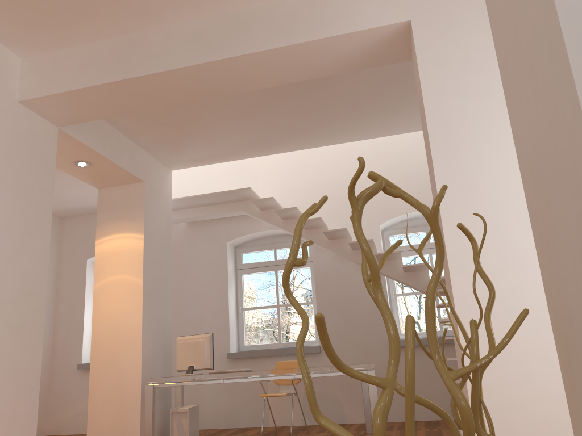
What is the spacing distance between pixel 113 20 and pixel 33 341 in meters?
2.57

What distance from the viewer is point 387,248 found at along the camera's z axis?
7362 millimetres

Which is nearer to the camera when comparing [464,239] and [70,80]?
[464,239]

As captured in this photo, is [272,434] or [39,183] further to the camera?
[272,434]

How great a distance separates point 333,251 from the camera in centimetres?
656

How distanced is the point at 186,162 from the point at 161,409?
9.87 feet

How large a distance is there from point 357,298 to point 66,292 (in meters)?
4.67

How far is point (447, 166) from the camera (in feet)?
10.2

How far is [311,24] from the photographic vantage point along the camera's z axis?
3617mm

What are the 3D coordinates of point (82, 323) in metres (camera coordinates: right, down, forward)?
(-3.26, 1.65, 7.88)

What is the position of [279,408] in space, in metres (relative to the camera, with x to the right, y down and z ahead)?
(-0.16, 2.58, 6.83)

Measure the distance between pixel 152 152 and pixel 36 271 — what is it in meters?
2.46

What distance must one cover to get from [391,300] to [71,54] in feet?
16.7

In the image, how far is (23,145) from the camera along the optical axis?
4.11m

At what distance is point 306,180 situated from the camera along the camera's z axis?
24.9 ft

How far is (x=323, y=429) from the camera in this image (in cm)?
618

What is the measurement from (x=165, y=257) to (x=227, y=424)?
2546 mm

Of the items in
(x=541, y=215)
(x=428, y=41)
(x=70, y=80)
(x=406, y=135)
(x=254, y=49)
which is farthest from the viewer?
(x=406, y=135)

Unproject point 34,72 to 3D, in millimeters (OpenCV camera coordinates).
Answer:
(-2110, -1194, 4144)

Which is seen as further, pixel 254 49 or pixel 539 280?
pixel 254 49

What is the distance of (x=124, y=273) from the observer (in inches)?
227

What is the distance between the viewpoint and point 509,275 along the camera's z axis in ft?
9.40

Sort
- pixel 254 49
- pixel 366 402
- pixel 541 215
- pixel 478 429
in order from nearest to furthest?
pixel 478 429 < pixel 541 215 < pixel 254 49 < pixel 366 402
